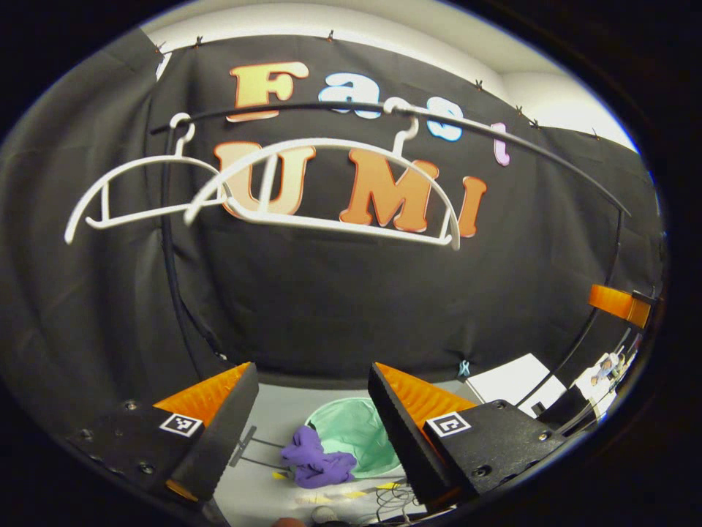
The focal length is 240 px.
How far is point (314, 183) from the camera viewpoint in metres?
0.649

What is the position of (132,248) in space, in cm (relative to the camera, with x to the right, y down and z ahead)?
(-74.4, -6.5, 54.3)

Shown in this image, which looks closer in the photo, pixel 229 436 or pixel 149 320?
pixel 229 436

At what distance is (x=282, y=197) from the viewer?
646mm

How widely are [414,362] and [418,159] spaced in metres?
0.967

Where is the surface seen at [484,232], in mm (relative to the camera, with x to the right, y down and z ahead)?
(508, -131, 774)

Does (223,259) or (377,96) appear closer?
(377,96)

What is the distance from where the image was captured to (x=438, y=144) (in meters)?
0.622

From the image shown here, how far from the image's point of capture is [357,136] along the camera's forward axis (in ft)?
1.960

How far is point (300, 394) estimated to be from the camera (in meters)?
0.741

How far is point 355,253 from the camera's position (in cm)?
74.3

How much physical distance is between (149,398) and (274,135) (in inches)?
43.25

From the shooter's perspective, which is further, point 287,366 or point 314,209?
point 287,366

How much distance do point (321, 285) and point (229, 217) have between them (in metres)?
0.404

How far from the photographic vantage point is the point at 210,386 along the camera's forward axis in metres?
0.089

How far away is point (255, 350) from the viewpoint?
88.2 cm

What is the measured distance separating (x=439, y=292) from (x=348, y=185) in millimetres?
543

